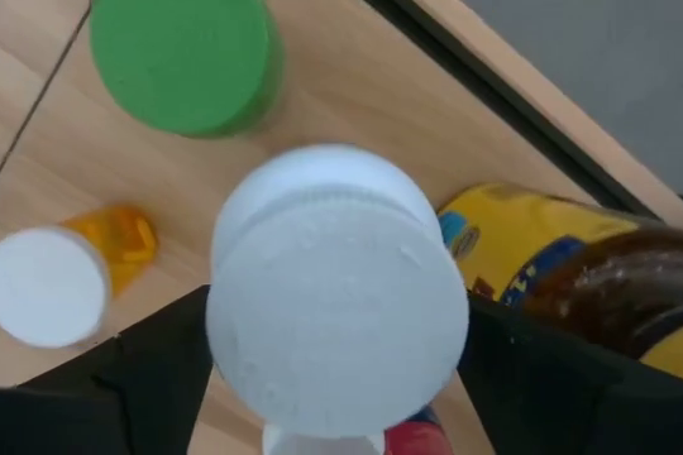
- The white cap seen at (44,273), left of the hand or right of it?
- left
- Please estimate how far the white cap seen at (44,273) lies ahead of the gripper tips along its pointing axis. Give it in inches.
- approximately 1.4 in
